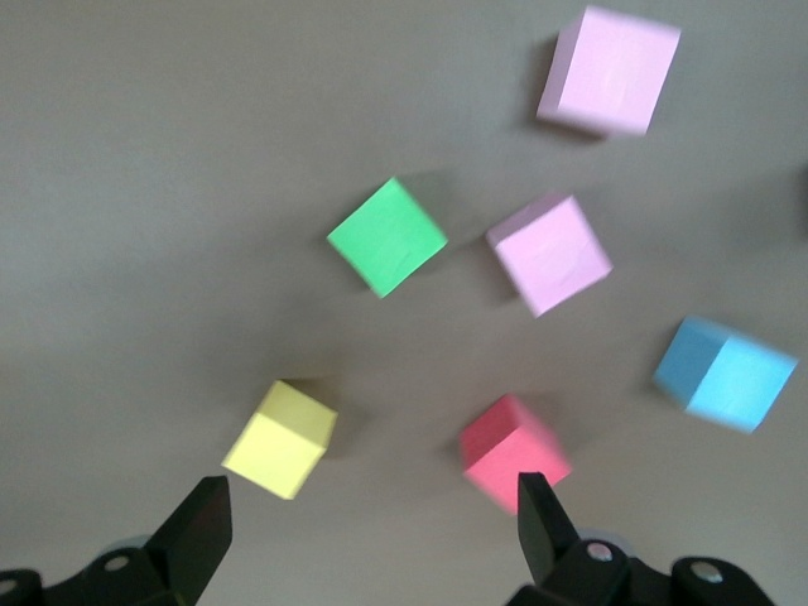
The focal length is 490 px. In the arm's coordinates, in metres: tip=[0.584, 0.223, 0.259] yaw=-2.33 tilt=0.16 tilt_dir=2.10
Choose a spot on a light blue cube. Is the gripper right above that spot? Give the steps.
Light blue cube: pixel (725, 374)
Going straight down, the gripper lands at: (405, 291)
Offset right in the image ≈ 0.246 m
Offset up in the image ≈ -0.053 m
Image right, in the arm's axes = (cos(yaw), sin(yaw)) = (cos(-2.33), sin(-2.33)) = (-0.688, -0.725)
Image up, in the arm's axes = (-sin(yaw), cos(yaw)) = (0.725, -0.688)
Move = offset right · image right + offset up · image up = 0.246 · (-0.688, -0.725) + (-0.053) · (0.725, -0.688) = (-0.208, -0.142) m
Goal = tip + move = (0.584, 0.223) + (-0.208, -0.142) = (0.376, 0.081) m
Length of the move = √((-0.208)² + (-0.142)²) = 0.252 m
Lined up (within 0.02 m)? 0.252 ≥ 0.02, so no
